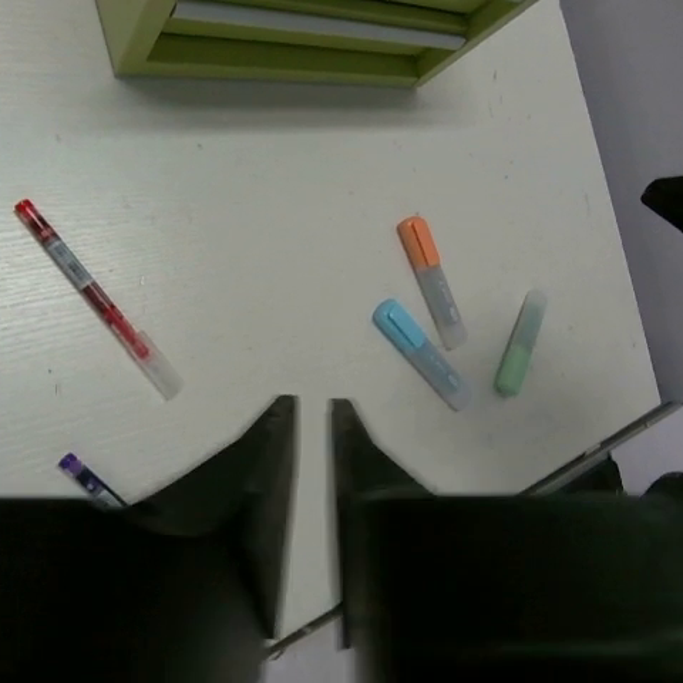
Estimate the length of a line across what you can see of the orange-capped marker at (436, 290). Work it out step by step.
Actual size ≈ 12.0 cm
Opposite edges: (409, 218), (458, 345)
Apparent size = √((458 - 409)² + (345 - 218)²) = 136 px
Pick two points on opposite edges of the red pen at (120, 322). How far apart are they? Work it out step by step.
Actual size ≈ 14.3 cm
Opposite edges: (21, 200), (177, 393)
Apparent size = √((177 - 21)² + (393 - 200)²) = 248 px
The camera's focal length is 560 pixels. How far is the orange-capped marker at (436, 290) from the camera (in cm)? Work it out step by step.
Depth = focal length · actual size / apparent size = 560 · 12.0 / 136 = 49.4 cm
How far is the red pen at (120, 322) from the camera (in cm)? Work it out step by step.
Depth = focal length · actual size / apparent size = 560 · 14.3 / 248 = 32.3 cm
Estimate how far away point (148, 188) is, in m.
0.363
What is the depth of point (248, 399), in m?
0.385
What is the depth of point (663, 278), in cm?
69.2
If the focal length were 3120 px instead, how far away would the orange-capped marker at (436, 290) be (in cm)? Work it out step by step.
Depth = focal length · actual size / apparent size = 3120 · 12.0 / 136 = 275.3 cm
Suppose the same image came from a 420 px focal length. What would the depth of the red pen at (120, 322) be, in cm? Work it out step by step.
Depth = focal length · actual size / apparent size = 420 · 14.3 / 248 = 24.2 cm
